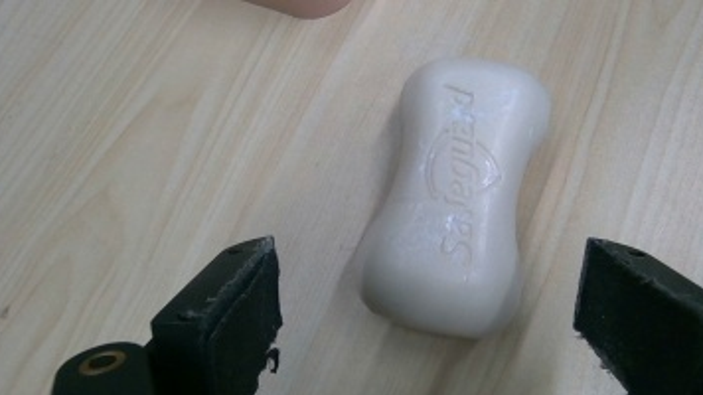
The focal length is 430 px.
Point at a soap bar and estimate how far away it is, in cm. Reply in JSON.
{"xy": [439, 249], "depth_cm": 12.1}
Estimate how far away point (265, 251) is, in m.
0.09
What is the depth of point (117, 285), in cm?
16.5
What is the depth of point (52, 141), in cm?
18.8
